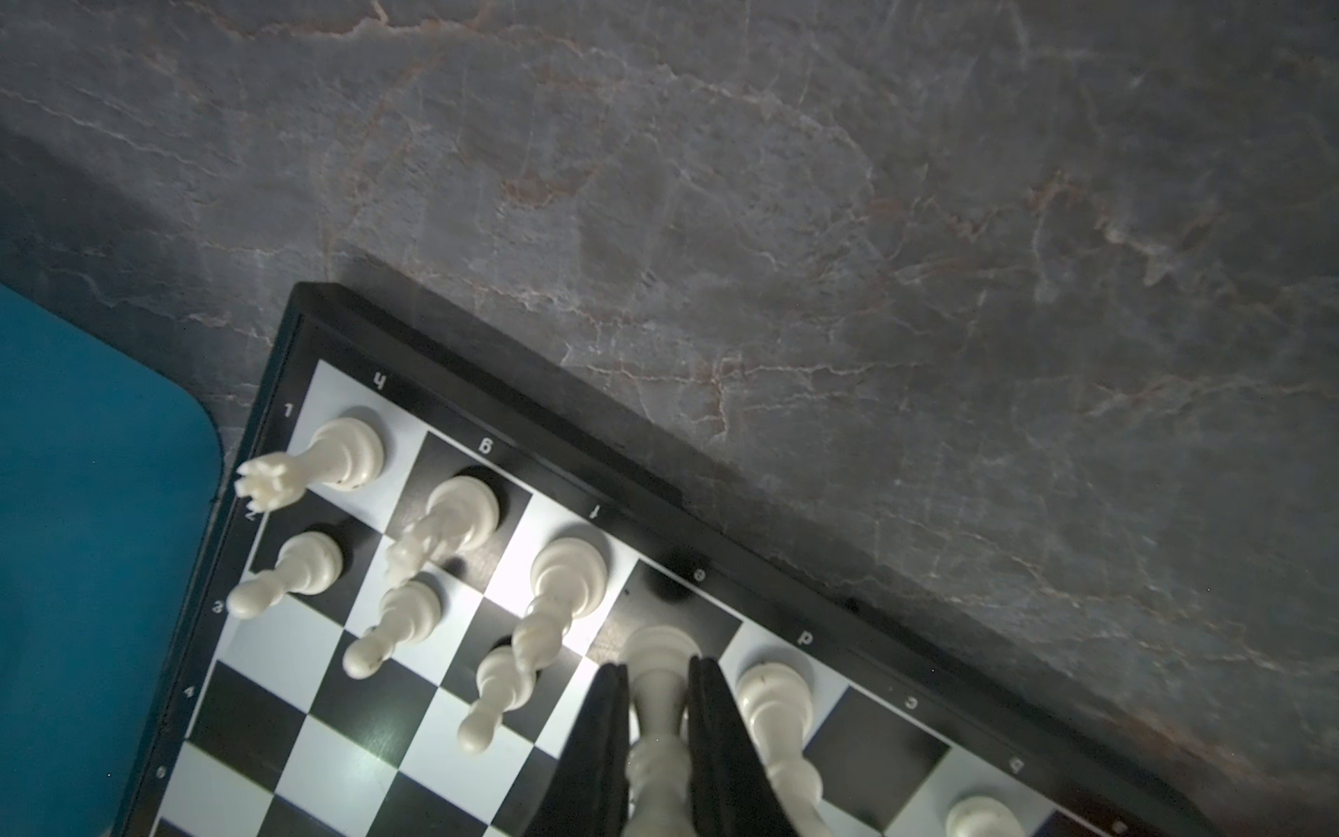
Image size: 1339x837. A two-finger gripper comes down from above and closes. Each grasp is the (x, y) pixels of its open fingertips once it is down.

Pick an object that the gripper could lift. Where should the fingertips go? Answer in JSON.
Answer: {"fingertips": [[515, 535], [626, 632]]}

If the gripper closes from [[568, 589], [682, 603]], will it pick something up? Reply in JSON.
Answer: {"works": false, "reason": "misses"}

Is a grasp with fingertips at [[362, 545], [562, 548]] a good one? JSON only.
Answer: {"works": false, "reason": "blocked"}

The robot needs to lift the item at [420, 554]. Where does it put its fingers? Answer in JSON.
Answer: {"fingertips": [[411, 461], [499, 576]]}

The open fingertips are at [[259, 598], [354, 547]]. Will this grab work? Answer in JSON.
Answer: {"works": true}

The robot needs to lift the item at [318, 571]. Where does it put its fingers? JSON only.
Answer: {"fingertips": [[266, 500], [338, 633]]}

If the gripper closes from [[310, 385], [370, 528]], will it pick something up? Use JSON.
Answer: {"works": true}

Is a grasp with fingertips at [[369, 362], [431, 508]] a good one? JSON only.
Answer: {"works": false, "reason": "slips"}

